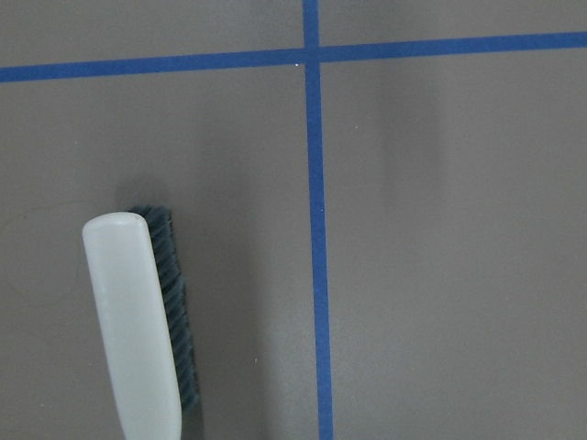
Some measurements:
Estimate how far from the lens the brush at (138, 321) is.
9.6 inches
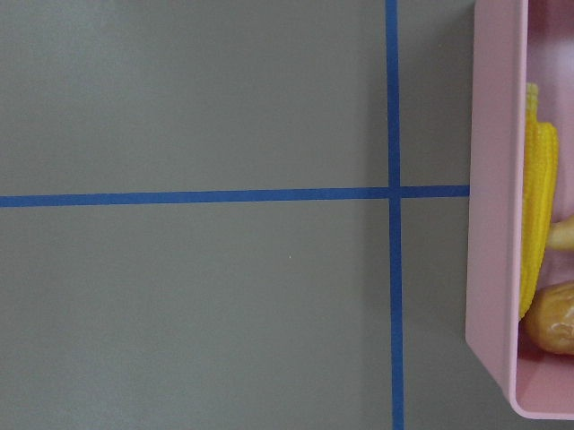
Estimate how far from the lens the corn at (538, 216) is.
12.2 inches
